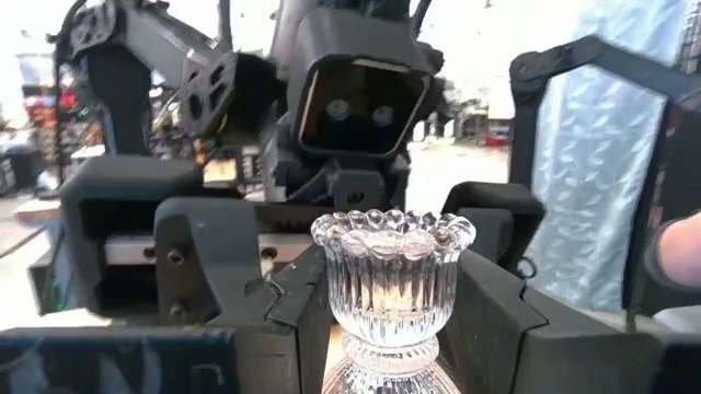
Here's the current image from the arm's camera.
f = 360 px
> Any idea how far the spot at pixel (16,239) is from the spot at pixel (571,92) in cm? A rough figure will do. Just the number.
423
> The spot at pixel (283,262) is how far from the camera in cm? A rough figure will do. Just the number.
14
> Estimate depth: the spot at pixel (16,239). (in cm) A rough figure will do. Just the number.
294
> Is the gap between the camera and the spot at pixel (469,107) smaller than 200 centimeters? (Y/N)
N
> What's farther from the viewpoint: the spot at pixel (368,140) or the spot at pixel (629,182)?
spot at pixel (629,182)
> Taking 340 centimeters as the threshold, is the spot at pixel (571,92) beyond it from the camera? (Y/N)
N
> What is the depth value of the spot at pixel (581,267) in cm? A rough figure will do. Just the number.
204
